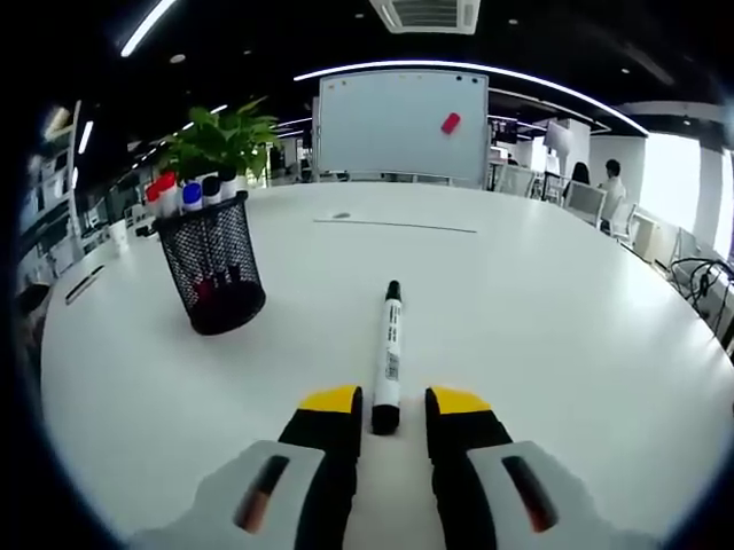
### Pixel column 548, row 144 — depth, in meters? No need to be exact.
2.22 m

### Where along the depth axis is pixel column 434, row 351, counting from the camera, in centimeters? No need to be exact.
16 cm

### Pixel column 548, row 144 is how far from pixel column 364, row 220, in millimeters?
3275 mm

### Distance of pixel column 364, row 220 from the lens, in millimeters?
421 mm

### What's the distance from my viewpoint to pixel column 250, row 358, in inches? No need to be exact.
6 in

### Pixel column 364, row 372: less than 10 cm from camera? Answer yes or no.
no

